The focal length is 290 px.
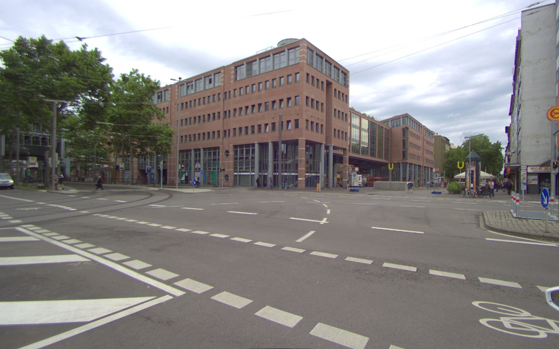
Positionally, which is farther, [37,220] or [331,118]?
[331,118]

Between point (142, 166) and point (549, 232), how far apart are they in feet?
243

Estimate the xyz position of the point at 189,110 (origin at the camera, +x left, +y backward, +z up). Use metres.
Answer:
(17.60, -55.06, 12.11)

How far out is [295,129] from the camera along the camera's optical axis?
39923 millimetres

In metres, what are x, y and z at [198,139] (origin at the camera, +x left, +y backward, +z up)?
(15.34, -53.28, 6.67)

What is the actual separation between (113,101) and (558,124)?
52.8 metres

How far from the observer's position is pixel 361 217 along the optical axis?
1090 cm

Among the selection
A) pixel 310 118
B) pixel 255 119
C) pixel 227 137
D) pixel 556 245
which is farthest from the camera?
pixel 227 137

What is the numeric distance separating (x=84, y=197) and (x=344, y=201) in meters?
15.8

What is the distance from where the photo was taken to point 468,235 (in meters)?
7.83

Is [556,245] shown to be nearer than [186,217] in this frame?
Yes

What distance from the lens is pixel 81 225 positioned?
803 centimetres

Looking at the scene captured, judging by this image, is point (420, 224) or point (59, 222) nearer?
point (59, 222)

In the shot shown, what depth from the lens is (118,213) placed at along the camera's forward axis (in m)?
10.4

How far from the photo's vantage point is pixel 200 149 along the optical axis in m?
53.1

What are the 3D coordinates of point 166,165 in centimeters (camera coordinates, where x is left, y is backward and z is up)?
(2404, -5985, 218)

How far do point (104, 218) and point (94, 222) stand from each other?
2.67 ft

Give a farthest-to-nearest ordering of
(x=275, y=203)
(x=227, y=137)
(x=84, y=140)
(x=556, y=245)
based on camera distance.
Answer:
(x=84, y=140)
(x=227, y=137)
(x=275, y=203)
(x=556, y=245)

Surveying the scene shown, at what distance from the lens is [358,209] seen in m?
13.4

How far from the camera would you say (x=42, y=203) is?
13.5 metres

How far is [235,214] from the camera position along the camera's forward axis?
34.2 feet

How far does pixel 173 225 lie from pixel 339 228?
472 centimetres

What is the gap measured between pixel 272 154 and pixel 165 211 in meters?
33.5
